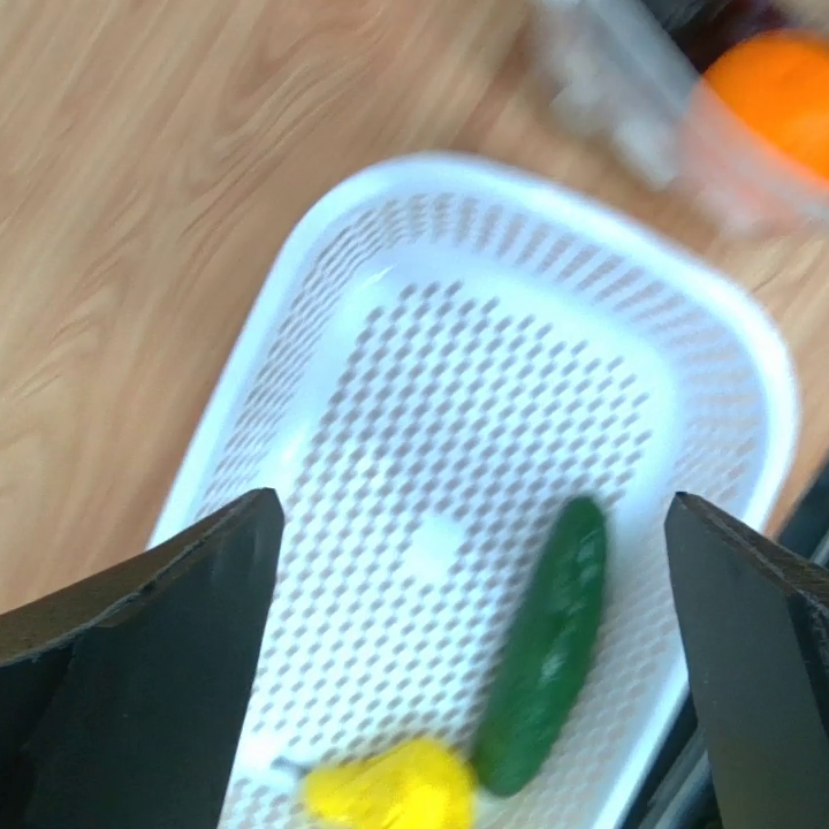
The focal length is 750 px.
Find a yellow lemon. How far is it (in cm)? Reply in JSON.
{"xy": [397, 785], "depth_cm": 37.2}
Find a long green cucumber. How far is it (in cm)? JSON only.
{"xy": [545, 647], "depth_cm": 38.1}
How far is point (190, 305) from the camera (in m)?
0.395
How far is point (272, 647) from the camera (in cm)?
40.9
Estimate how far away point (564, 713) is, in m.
0.384
